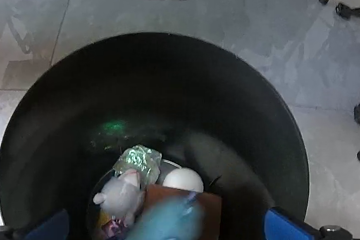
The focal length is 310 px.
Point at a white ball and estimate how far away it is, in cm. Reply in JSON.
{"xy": [183, 179], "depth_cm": 41.5}
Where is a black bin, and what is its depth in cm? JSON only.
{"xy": [152, 90], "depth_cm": 29.9}
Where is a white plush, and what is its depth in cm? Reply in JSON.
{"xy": [121, 193], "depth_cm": 34.4}
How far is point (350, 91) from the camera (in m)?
0.576
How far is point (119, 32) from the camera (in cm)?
57.8
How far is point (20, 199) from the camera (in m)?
0.205
